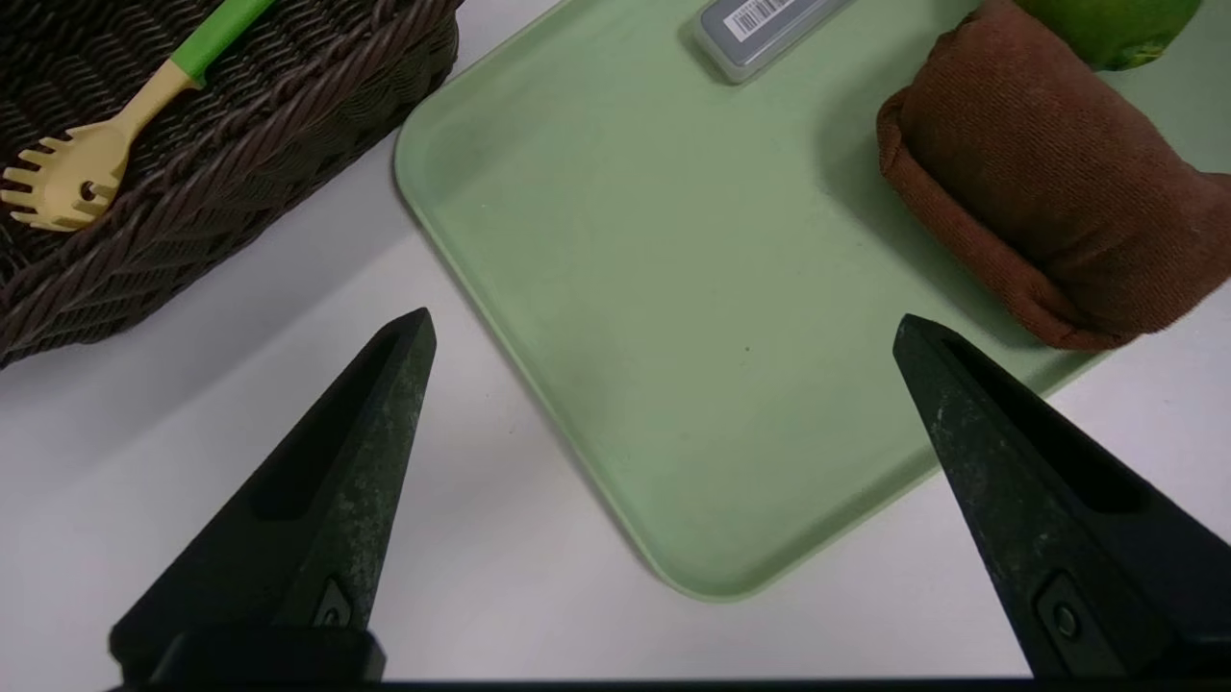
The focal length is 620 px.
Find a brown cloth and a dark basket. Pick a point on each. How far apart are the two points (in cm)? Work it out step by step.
Brown cloth: pixel (1032, 166), depth ≈ 21.7 cm
Dark basket: pixel (335, 63), depth ≈ 20.6 cm
Gap across the image ≈ 24.3 cm
Depth gap = 21.7 − 20.6 = 1.1 cm
Distance = √(gap across the image² + depth gap²) = √(24.3² + 1.1²) = 24.3 cm
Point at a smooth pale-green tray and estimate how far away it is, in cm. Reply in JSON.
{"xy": [690, 253], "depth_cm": 28.5}
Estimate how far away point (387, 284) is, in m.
0.302
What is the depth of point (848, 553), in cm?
27.0
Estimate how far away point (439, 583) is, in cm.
28.8
